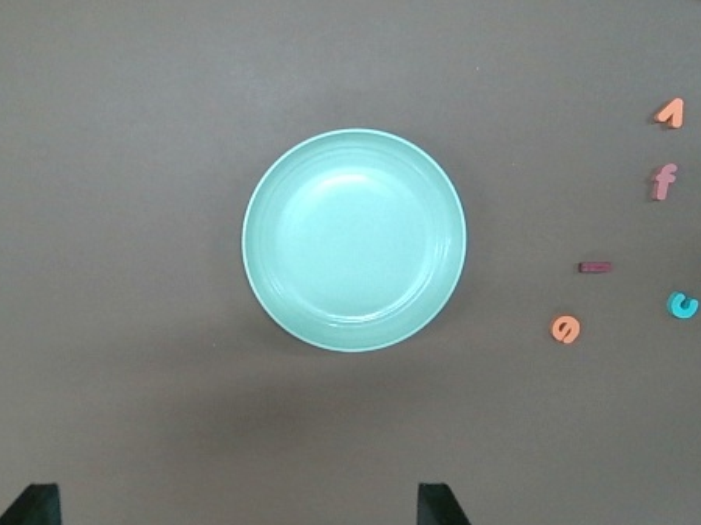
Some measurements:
In the tool frame, the green plate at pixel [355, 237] is offset from the fingertips by 7.9 centimeters to the right, 5.6 centimeters up and 39.1 centimeters forward.
